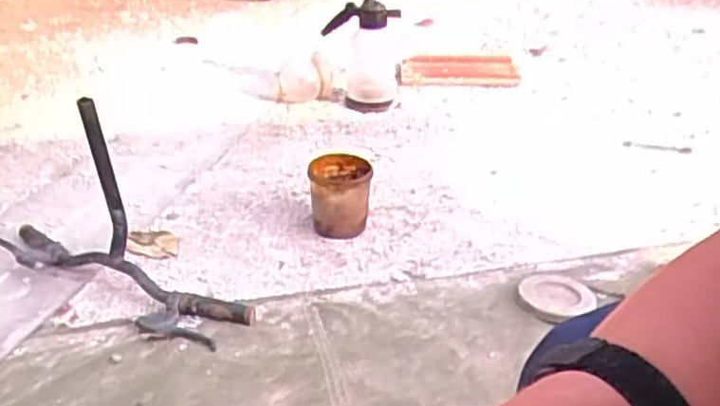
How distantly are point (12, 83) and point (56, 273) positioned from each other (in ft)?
3.222

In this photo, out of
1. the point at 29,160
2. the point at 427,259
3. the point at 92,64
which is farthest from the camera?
the point at 92,64

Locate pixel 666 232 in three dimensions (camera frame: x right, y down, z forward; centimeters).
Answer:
(67.5, 6.6, 163.9)

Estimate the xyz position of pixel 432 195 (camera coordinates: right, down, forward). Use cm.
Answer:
(14.7, -1.5, 151.3)

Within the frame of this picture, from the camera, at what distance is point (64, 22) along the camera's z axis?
2.514 meters

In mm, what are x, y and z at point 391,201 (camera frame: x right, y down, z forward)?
(63, -3, 1496)

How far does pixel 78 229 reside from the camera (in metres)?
1.365

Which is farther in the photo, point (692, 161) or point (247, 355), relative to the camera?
point (692, 161)

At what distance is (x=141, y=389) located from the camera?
1.017m

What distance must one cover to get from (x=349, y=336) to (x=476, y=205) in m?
0.481

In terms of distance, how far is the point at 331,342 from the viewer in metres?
1.113

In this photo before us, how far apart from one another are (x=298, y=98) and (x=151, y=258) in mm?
848

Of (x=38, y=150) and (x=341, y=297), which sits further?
(x=38, y=150)

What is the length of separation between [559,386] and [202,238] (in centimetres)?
117.2

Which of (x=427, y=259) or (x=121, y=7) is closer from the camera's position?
(x=427, y=259)

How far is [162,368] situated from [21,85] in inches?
48.79

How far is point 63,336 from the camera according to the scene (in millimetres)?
1124

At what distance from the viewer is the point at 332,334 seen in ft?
3.713

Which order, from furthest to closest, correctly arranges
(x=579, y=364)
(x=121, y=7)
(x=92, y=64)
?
(x=121, y=7), (x=92, y=64), (x=579, y=364)

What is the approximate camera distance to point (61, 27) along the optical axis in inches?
97.91

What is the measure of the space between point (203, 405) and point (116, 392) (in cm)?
12.4

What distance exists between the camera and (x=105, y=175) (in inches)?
44.30

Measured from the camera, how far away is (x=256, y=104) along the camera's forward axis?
1993 millimetres
